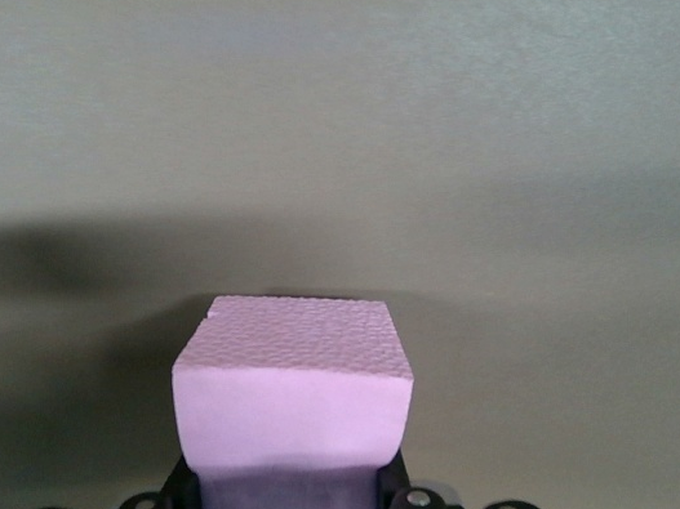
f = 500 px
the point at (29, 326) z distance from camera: 19.2 cm.
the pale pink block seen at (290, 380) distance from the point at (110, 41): 13.8 cm.
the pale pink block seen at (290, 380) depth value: 11.5 cm.
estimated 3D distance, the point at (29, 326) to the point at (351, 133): 14.7 cm.
